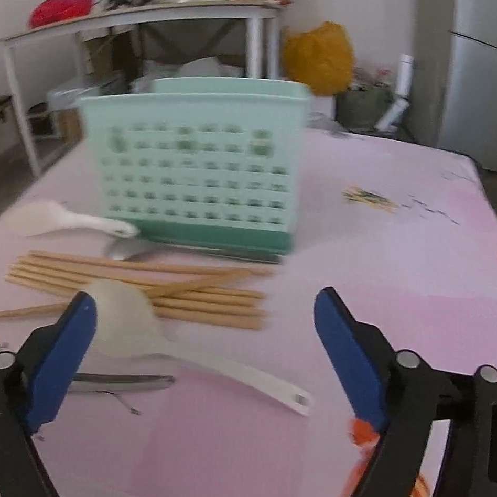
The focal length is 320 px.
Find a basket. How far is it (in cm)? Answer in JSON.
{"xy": [196, 159], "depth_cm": 25.4}
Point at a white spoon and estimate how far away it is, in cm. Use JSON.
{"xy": [129, 330], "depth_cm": 22.3}
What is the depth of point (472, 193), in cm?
34.2
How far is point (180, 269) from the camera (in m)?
0.27
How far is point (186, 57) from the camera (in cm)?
177.4
